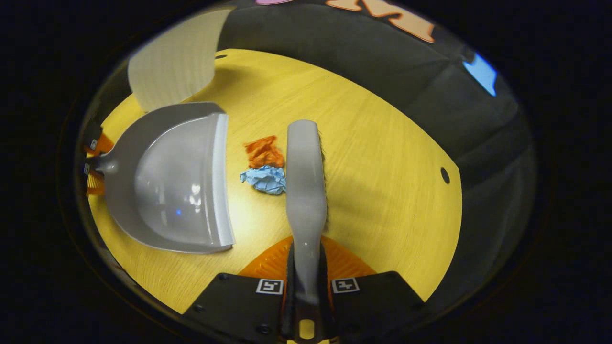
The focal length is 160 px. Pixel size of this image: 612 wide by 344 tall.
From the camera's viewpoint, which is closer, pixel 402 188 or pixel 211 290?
pixel 211 290

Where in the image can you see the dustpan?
[177, 177]

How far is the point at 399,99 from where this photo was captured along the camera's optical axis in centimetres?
32.1

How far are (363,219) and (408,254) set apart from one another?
0.108 m

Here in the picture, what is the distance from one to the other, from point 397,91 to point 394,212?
390mm

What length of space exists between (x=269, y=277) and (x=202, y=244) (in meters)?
0.097

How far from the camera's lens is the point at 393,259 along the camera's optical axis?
165mm

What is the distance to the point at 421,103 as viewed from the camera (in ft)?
0.948

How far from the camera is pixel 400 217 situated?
188mm

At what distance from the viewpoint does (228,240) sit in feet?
0.458

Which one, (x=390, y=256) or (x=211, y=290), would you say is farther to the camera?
(x=390, y=256)

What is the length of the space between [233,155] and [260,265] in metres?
0.140

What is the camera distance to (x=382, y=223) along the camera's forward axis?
0.180 m

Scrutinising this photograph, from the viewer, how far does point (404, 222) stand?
187 mm

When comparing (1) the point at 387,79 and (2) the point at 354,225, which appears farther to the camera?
(1) the point at 387,79

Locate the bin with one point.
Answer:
(174,62)

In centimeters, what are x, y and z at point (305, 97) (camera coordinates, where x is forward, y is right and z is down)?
(23.4, 0.7, -17.6)

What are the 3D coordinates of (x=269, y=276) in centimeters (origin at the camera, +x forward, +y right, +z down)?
(8.3, -2.0, 6.4)

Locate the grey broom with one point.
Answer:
[305, 186]

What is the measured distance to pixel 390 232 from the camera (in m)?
0.178
